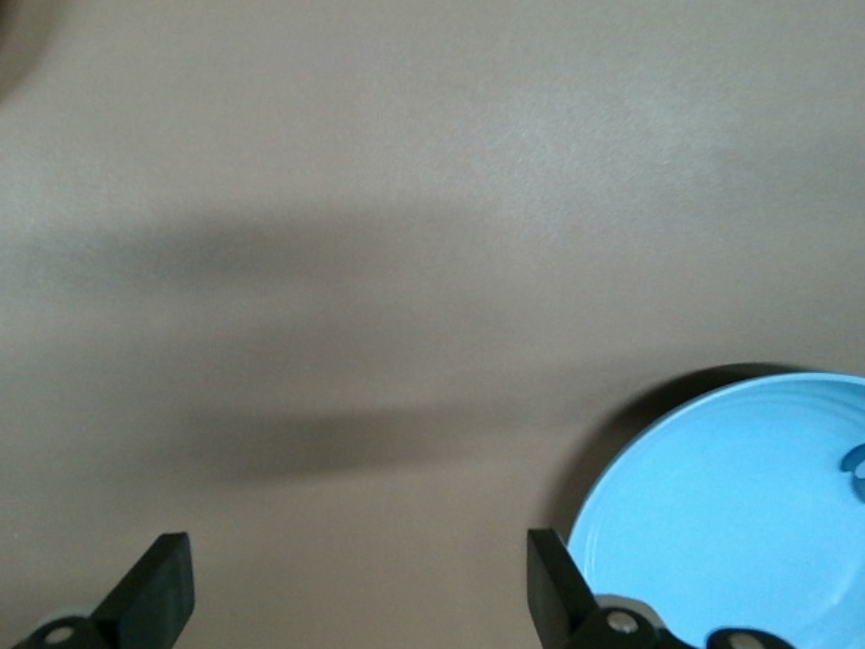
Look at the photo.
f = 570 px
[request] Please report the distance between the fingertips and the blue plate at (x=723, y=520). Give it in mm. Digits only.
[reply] 203
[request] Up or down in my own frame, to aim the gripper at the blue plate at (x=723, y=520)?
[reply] down
